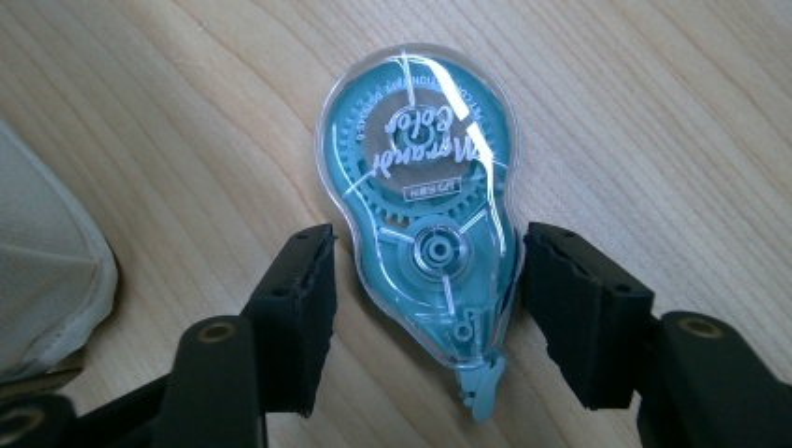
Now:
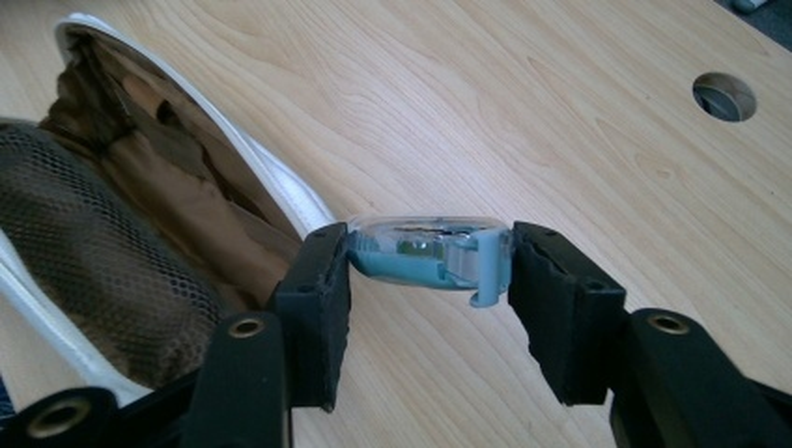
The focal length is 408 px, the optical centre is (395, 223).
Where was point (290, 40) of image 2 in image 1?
out of view
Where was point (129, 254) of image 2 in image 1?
out of view
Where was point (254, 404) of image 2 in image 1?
on the gripper
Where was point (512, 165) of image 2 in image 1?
out of view
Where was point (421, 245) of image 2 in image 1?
moved
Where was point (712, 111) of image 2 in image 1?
out of view
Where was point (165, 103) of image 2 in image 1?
out of view
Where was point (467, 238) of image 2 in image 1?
moved
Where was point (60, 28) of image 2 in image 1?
out of view
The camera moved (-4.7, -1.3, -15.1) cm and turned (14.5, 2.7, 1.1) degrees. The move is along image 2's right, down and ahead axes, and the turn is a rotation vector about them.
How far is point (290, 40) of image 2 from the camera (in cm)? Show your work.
Same point in image 1: out of view, so can't triangulate
Depth by eye: about 33.4 cm
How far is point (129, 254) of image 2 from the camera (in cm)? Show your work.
Same point in image 1: out of view, so can't triangulate
Depth by eye: about 19.8 cm
